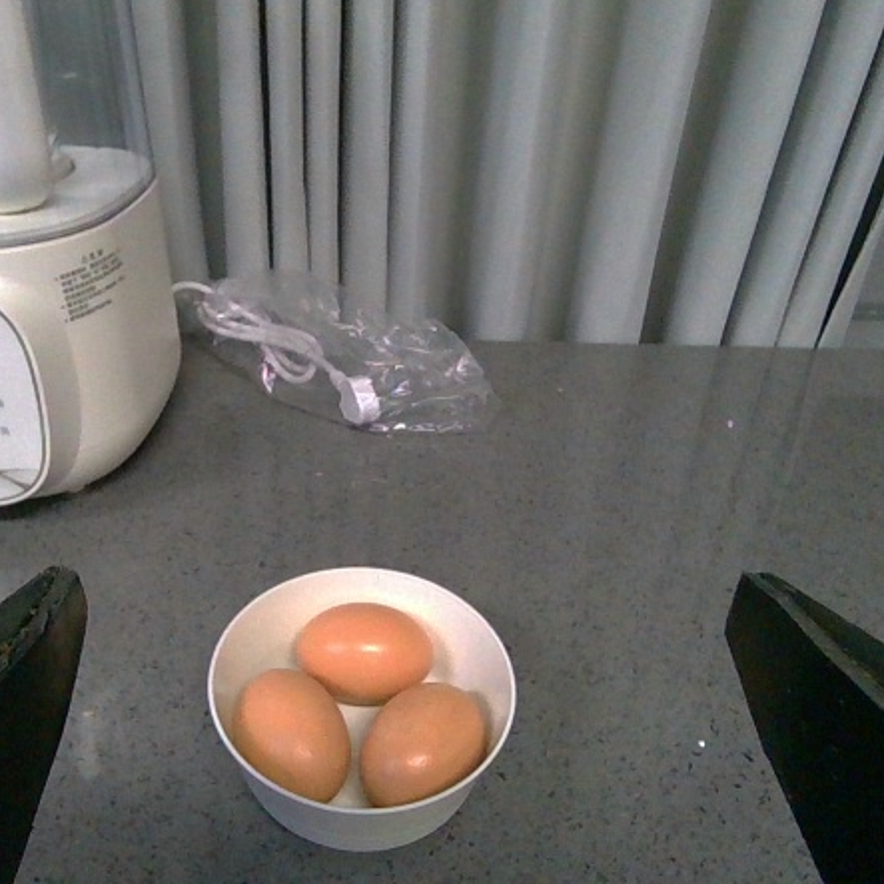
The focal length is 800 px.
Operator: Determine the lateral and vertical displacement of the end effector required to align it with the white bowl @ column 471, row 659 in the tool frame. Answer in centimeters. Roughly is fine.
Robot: right 5 centimeters / down 18 centimeters
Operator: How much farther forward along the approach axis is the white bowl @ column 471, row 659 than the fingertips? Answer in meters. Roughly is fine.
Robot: 0.16 meters
